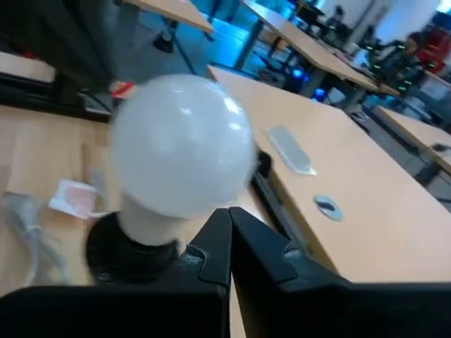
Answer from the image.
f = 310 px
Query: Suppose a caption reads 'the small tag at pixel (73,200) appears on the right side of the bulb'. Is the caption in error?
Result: Yes.
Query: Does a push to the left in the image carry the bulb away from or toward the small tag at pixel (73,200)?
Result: Toward.
